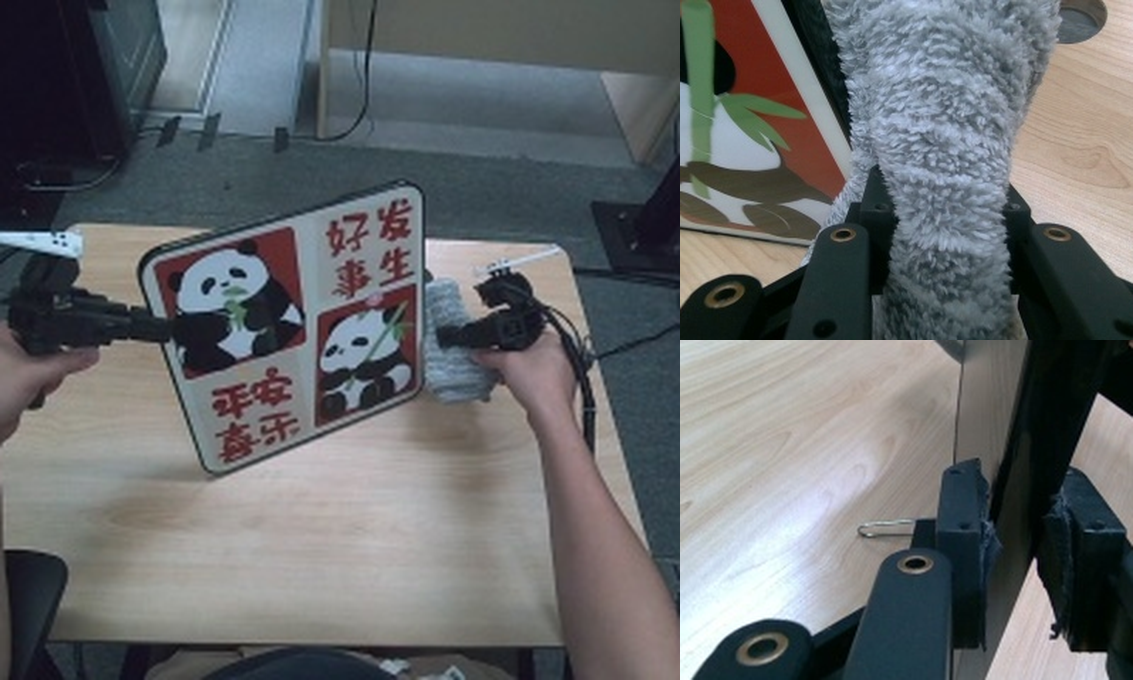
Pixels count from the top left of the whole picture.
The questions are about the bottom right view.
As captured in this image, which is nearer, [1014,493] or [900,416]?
[1014,493]

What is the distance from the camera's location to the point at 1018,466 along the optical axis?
8.4 cm

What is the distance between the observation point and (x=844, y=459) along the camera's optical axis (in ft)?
1.24

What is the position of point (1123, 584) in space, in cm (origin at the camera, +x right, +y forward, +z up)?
(3.7, 6.9, -1.3)

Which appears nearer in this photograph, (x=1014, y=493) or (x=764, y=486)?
(x=1014, y=493)

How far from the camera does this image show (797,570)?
308 mm

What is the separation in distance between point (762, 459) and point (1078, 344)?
0.32 m

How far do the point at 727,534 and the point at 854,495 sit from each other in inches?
3.82

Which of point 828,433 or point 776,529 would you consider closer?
point 776,529

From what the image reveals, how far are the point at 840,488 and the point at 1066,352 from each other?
0.30m

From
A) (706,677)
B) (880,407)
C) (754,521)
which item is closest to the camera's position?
(706,677)

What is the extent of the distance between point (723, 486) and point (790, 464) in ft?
0.17

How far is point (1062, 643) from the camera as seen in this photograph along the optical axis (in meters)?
0.34

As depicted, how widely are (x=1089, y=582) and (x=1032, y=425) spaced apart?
0.03 metres

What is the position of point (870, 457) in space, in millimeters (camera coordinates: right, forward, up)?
(-30, 388, 47)

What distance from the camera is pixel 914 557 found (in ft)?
0.25

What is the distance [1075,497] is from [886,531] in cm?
26.5

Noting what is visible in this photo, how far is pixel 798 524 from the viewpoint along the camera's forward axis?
1.078 feet

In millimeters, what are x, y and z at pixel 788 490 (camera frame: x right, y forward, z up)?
(-87, 342, 15)

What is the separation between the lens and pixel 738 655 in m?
0.06

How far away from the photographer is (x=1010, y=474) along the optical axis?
0.09 m

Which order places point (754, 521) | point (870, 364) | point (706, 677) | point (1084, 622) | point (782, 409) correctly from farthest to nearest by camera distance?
point (870, 364) > point (782, 409) > point (754, 521) > point (1084, 622) > point (706, 677)

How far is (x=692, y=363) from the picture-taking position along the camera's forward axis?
38.6 cm
